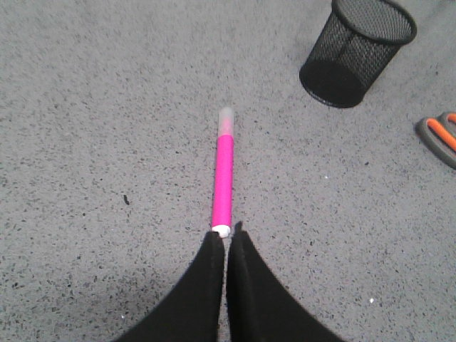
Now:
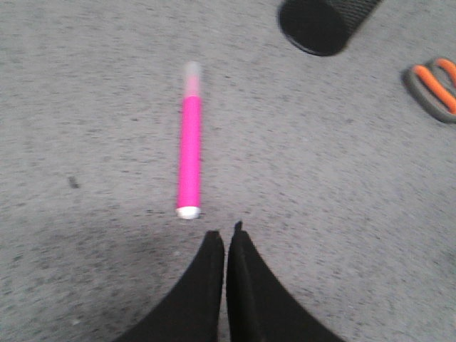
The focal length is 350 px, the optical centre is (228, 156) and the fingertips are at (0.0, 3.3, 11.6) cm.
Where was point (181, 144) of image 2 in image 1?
[215, 174]
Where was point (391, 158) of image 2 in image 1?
[407, 199]
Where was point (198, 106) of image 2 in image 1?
[230, 143]
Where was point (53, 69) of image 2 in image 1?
[114, 110]
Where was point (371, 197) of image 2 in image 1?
[389, 232]
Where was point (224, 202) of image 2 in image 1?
[252, 226]
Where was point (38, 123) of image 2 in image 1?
[100, 151]
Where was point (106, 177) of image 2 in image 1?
[153, 197]
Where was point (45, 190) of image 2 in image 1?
[103, 204]
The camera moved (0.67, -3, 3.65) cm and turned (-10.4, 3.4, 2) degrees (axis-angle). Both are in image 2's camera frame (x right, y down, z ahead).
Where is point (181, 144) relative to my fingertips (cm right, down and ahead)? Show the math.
In image 1: (215, 174)
Lens distortion: small
Without the rotation = (215, 174) rotated by (10.4, -3.4, -2) degrees = (193, 111)
Parallax in y = 111 - 144 = -33 px
Pixels from centre = 111 - 156 = -45 px
Depth = (focal length * move down - pixels from centre * move ahead) / parallax = (350 * (-3) - (-45) * 3.65) / (-33) = (-1050 - (-164.25)) / (-33) = -885.75 / (-33) = 26.8 cm
Right of the camera = (x - centre x) * depth / focal length = (181 - 228) * 26.8 / 350 = -3.6 cm
Down from the camera = (y - centre y) * depth / focal length = (144 - 156) * 26.8 / 350 = -0.9 cm
From the fingertips = (right, down, depth) - fingertips = (-3.6, -0.9, 26.8) - (0.0, 3.3, 11.6) = (-3.6, -4.2, 15.2) cm
Is that point where the fingertips would close? no
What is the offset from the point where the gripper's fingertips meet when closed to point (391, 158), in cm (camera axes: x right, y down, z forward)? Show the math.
In image 1: (407, 199)
Lens distortion: small
Without the rotation = (407, 199) rotated by (10.4, -3.4, -2) degrees = (381, 129)
Parallax in y = 129 - 158 = -29 px
Pixels from centre = 129 - 156 = -27 px
Depth = (focal length * move down - pixels from centre * move ahead) / parallax = (350 * (-3) - (-27) * 3.65) / (-29) = (-1050 - (-98.55)) / (-29) = -951.45 / (-29) = 32.8 cm
Right of the camera ~ 15.1 cm
Down from the camera ~ 0.2 cm
From the fingertips = (right, down, depth) - fingertips = (15.1, 0.2, 32.8) - (0.0, 3.3, 11.6) = (15.1, -3.1, 21.2) cm
Is that point where the fingertips would close? no
